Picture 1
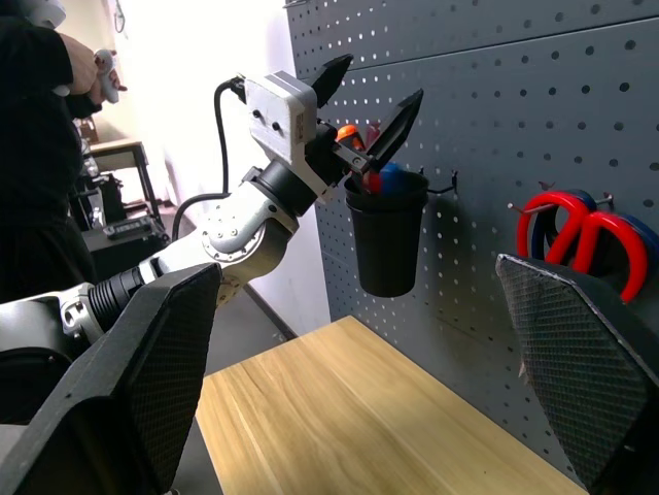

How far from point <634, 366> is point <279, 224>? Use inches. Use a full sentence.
Going straight from point <279, 224> to point <634, 366> covers 10.6 inches.

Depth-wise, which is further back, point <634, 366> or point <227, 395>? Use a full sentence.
Of the two, point <634, 366> and point <227, 395>, the farther is point <227, 395>.

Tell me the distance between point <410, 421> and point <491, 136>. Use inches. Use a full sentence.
The Euclidean distance from point <410, 421> to point <491, 136> measures 13.4 inches.

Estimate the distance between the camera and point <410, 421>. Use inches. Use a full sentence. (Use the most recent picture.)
The depth of point <410, 421> is 19.3 inches.

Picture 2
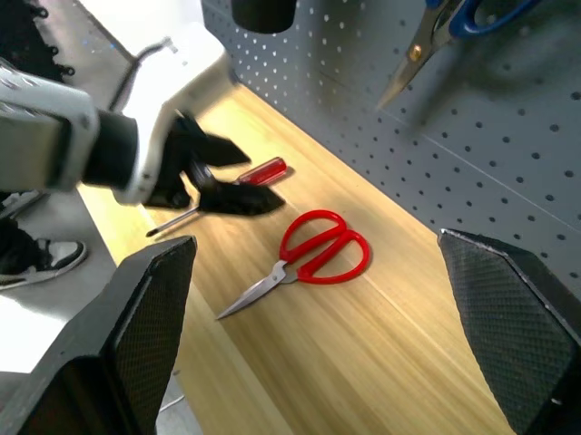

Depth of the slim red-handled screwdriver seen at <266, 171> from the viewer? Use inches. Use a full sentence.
The depth of the slim red-handled screwdriver seen at <266, 171> is 17.3 inches.

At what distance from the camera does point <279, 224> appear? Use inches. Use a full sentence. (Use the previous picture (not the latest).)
The depth of point <279, 224> is 12.4 inches.

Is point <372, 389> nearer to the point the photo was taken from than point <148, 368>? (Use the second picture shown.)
No

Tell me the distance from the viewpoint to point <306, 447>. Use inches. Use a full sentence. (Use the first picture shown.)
The camera depth at point <306, 447> is 18.7 inches.

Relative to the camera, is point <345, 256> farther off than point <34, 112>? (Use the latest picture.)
Yes

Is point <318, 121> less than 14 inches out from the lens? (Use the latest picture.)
No

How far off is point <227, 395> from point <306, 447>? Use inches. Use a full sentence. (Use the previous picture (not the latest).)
The estimated distance from point <227, 395> to point <306, 447> is 6.2 inches.

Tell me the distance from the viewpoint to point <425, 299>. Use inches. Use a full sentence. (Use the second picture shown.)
Point <425, 299> sits 13.2 inches from the camera.

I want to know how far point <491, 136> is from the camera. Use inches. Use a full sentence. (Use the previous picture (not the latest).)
From where the picture was taken, point <491, 136> is about 13.8 inches away.

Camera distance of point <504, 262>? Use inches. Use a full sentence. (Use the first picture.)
Along the camera's viewing axis, point <504, 262> is 4.0 inches out.

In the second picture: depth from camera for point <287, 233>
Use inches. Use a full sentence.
Point <287, 233> has a depth from the camera of 15.2 inches.

